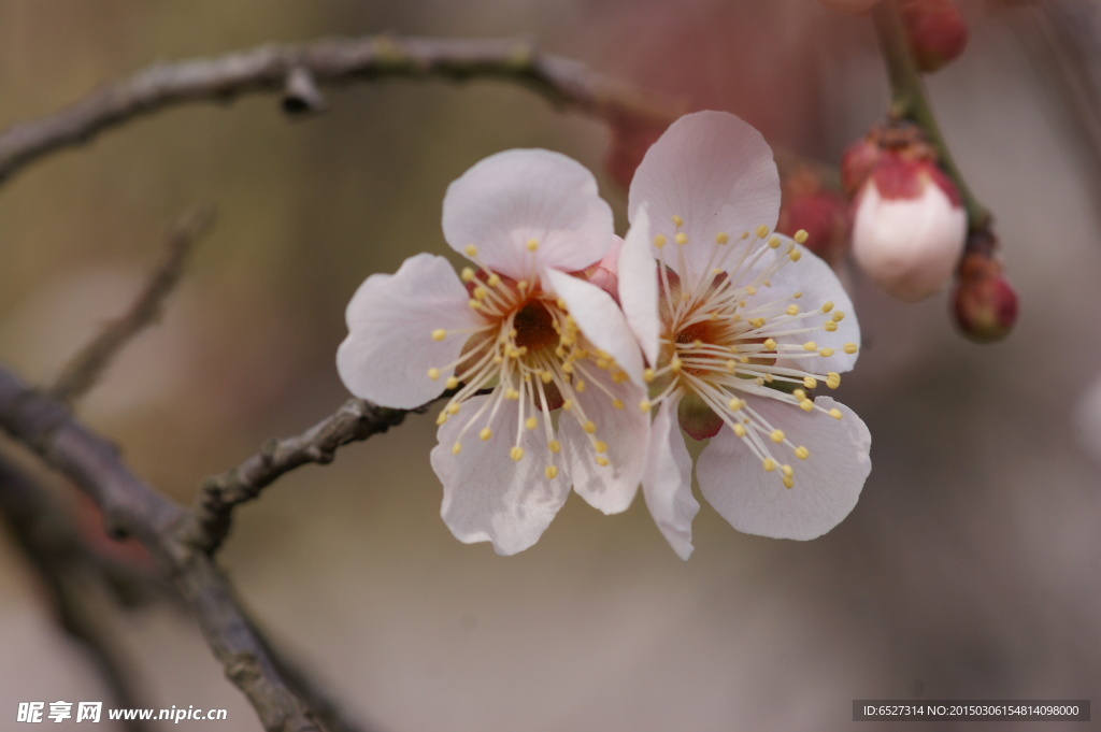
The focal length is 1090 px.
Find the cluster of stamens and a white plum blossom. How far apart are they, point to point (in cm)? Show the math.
Cluster of stamens: at (741, 339), depth ~ 6.7 cm
White plum blossom: at (737, 344), depth ~ 6.7 cm
Difference in the image plane ~ 0.0 cm
Depth difference = 6.7 - 6.7 = 0.0 cm
Straight-line distance = sqrt(difference in the image plane**2 + depth difference**2) = sqrt(0.0**2 + 0.0**2) = 0.0 cm
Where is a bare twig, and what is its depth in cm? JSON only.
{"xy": [280, 463], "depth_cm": 6.7}
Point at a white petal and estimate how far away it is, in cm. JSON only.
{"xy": [528, 214], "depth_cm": 6.1}
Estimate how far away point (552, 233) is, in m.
0.061
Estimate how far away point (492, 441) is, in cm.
6.5
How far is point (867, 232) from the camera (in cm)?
8.2
